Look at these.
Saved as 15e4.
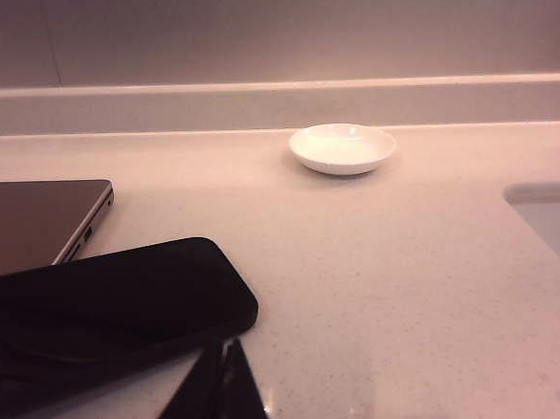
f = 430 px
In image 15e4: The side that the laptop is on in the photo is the left.
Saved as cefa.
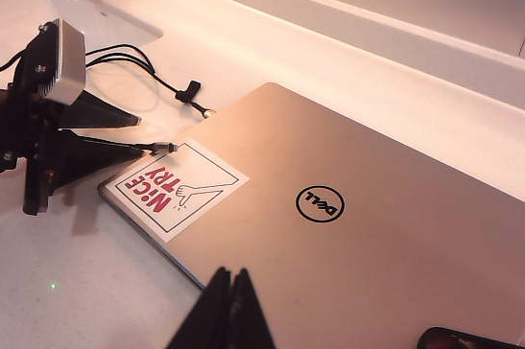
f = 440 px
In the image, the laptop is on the right.
